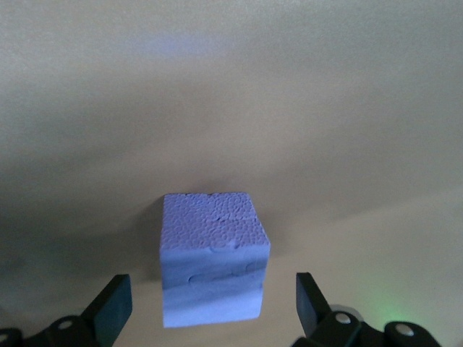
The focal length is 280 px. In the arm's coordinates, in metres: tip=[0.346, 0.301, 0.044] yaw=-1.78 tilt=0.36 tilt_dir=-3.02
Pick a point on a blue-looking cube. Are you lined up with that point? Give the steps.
Blue-looking cube: pixel (214, 249)
Spot straight below the gripper: (214, 276)
Gap right in the image ≈ 0.001 m
Gap up in the image ≈ 0.026 m
Image right, in the arm's axes = (cos(yaw), sin(yaw)) = (cos(-1.78), sin(-1.78)) = (-0.208, -0.978)
Image up, in the arm's axes = (-sin(yaw), cos(yaw)) = (0.978, -0.208)
Move = gap right × image right + gap up × image up = 0.001 × (-0.208, -0.978) + 0.026 × (0.978, -0.208) = (0.025, -0.006) m
Target = tip + move = (0.346, 0.301) + (0.025, -0.006) = (0.371, 0.295) m
Distance to move = √(0.025² + (-0.006)²) = 0.026 m
Lined up (within 0.02 m)? 0.026 ≥ 0.02, so no
